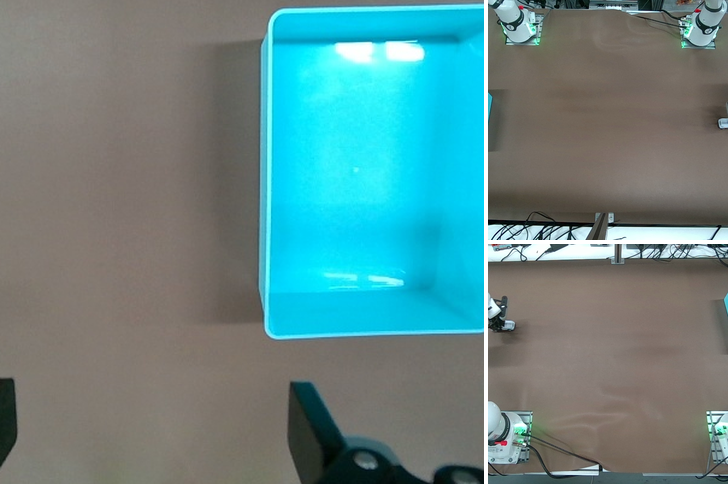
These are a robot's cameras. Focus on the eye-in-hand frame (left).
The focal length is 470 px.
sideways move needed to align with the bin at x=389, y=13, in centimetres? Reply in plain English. The arm's lateral step to align the jaws with the bin at x=389, y=13 is 19.9cm to the right.
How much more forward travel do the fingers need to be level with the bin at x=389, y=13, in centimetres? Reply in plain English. Along where the gripper points, the separation between its tips and the bin at x=389, y=13 is 28.6cm.
